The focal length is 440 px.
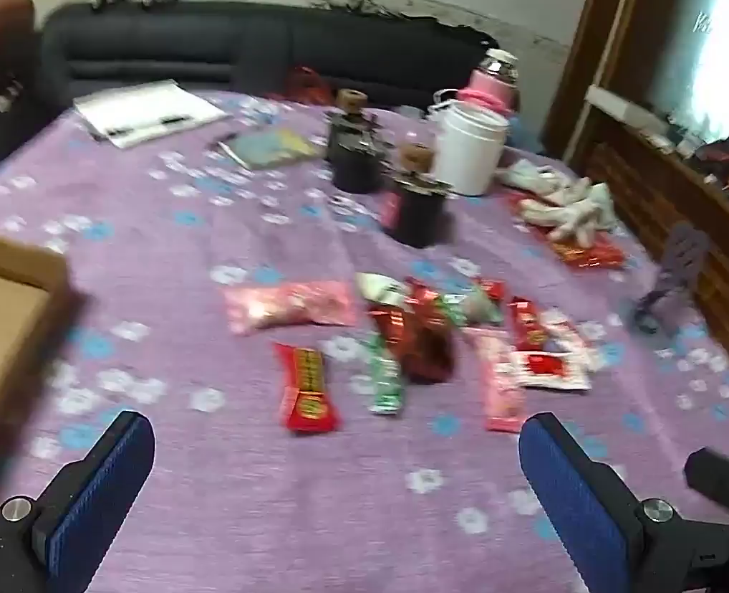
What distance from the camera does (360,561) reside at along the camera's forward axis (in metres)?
0.16

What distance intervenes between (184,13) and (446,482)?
4.621 feet

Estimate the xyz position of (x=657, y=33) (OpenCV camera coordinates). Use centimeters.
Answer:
(99.6, -85.8, 102.7)

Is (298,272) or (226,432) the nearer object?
(226,432)

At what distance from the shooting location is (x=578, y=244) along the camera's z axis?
1.524 ft

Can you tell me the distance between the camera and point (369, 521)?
175 millimetres

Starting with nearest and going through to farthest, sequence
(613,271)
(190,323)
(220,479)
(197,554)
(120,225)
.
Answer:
(197,554)
(220,479)
(190,323)
(120,225)
(613,271)

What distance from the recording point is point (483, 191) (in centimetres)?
48.3

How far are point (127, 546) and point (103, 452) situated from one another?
0.276 feet

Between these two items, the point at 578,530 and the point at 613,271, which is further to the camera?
the point at 613,271

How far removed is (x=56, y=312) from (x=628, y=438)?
0.38 metres

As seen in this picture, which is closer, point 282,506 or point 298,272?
point 282,506

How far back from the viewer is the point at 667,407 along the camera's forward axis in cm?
33.1

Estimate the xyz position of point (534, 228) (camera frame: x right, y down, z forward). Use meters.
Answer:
(0.191, -0.075, 0.462)

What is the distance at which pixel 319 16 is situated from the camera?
1.21 metres

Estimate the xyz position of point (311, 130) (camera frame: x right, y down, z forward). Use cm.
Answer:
(-6.2, -19.7, 49.3)

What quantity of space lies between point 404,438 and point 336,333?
76 millimetres

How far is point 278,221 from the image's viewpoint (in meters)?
0.32

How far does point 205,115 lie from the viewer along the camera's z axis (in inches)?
16.93

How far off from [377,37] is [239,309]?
4.397 ft

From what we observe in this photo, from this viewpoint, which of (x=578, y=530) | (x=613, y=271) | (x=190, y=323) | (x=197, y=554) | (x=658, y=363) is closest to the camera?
(x=578, y=530)

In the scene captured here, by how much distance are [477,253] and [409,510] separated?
10.31 inches

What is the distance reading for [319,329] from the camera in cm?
25.6
